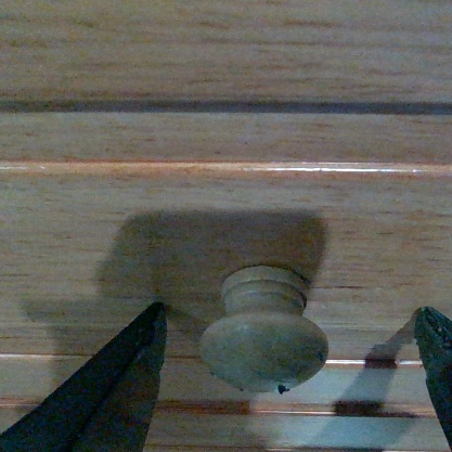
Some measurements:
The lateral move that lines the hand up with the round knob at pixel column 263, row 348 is 0.006m left.
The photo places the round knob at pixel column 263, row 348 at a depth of 0.077m.
